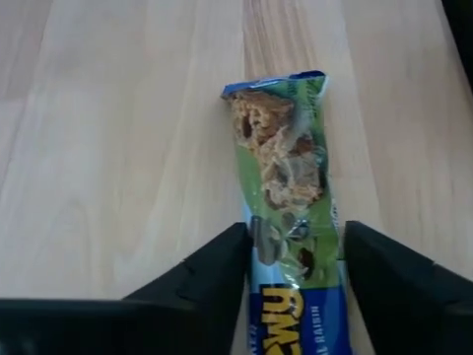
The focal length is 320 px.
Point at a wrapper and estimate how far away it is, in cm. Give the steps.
Pixel: (298, 310)
Endpoints: (246, 219), (335, 212)
Size in the image = √((335 − 246)² + (219 − 212)²) = 89 px
Actual size ≈ 2.5 cm
Depth = focal length × actual size ÷ size in the image = 320 × 2.5 ÷ 89 = 9.0 cm
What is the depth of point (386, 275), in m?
0.074
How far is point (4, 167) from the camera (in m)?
0.115
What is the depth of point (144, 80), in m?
0.125
